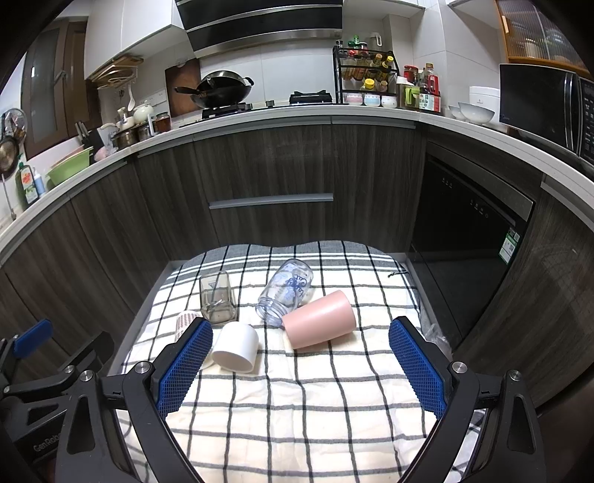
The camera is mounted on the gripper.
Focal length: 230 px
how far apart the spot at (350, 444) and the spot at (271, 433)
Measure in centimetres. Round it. about 11 cm
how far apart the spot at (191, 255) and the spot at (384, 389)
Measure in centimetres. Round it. about 123 cm
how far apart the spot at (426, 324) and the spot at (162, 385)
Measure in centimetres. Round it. about 99 cm
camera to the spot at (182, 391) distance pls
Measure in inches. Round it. about 3 in
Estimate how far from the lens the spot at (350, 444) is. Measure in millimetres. about 225 mm
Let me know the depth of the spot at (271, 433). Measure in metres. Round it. about 0.25 m
